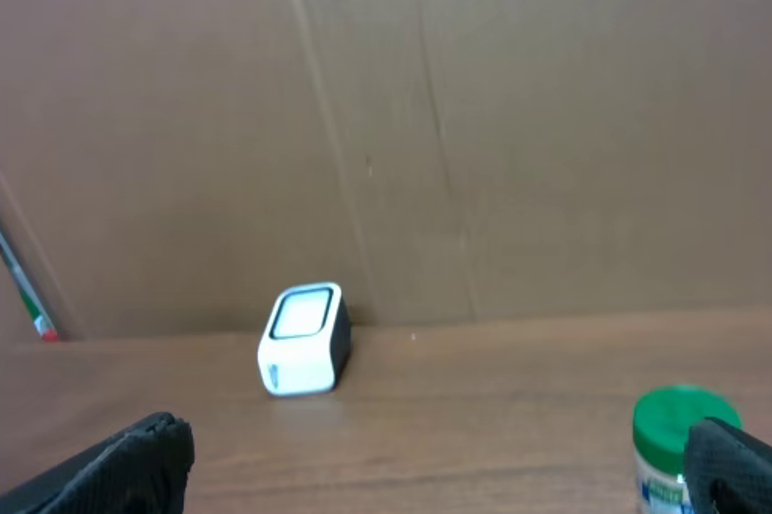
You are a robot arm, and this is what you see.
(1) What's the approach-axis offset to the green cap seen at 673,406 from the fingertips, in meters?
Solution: The remaining forward travel before the fingers are even with the green cap seen at 673,406 is 0.191 m.
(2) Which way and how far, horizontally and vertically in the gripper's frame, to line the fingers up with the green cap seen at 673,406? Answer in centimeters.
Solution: In the gripper's own frame, pointing the fingers straight at the green cap seen at 673,406 calls for a shift of 15.0 cm right and 15.8 cm down.
